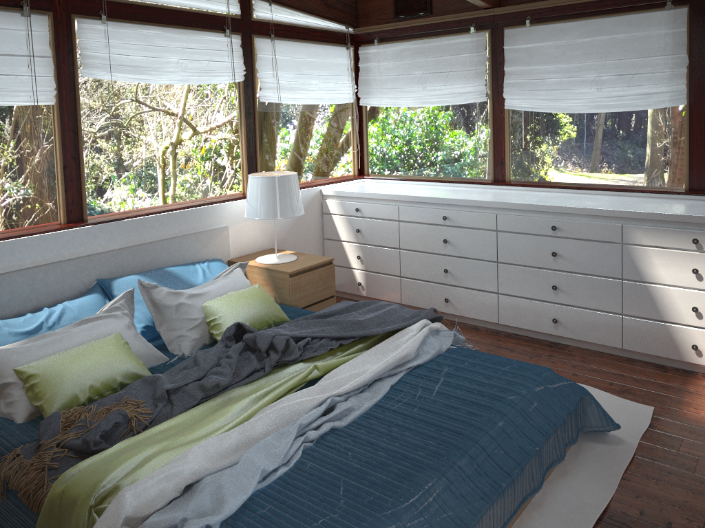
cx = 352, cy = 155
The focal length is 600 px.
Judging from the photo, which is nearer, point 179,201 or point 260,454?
point 260,454

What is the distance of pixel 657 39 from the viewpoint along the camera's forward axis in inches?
152

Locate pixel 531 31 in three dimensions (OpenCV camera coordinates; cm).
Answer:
(130, -90, 437)

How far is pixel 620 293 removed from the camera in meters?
3.51

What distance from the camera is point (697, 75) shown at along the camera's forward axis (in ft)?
12.5

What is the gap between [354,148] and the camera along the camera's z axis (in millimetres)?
5473

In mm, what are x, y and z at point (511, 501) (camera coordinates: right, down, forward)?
(548, 1193, 2065)

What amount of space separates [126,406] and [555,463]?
1.69 metres

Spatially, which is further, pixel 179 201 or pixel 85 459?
pixel 179 201

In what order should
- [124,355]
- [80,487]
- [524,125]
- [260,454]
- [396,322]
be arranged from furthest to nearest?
1. [524,125]
2. [396,322]
3. [124,355]
4. [260,454]
5. [80,487]

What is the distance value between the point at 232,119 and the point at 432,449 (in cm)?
284

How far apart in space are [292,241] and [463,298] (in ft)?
4.50

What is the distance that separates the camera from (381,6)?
5348 millimetres

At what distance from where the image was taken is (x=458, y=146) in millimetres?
4900

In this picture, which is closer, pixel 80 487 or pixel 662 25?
pixel 80 487

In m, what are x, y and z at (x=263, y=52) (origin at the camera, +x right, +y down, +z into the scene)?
(-0.67, -0.78, 4.54)

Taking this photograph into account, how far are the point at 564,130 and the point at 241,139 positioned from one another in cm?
236

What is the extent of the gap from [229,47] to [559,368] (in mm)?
2986

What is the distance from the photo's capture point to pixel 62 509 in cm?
185

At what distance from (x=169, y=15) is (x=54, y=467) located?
8.94ft

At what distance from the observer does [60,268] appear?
3.22 metres

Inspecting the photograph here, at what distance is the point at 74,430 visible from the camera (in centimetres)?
220

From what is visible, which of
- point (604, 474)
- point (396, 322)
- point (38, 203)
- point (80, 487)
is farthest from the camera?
point (38, 203)
